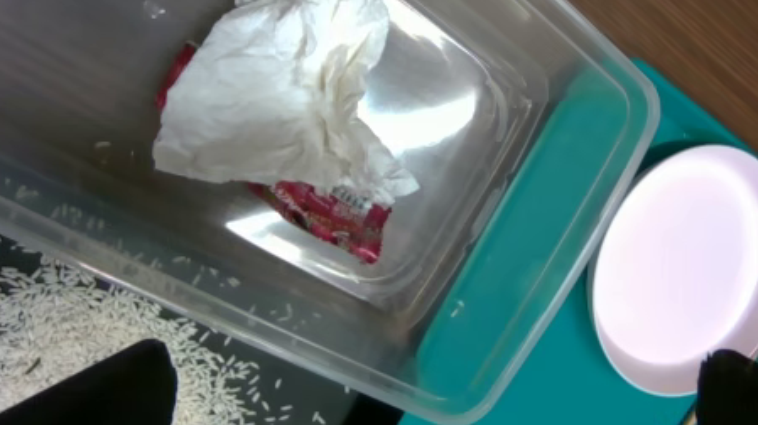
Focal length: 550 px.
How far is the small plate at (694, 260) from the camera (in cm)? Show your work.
Physical size ≈ 18.8 cm
Edges: (636, 384), (751, 155)
Size in pixels = √((751 - 636)² + (384 - 155)²) = 256 px
Distance from the camera = focal length × physical size / size in pixels = 550 × 18.8 / 256 = 40.4 cm
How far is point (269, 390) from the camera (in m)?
0.319
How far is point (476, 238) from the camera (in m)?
0.347
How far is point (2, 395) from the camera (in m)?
0.270
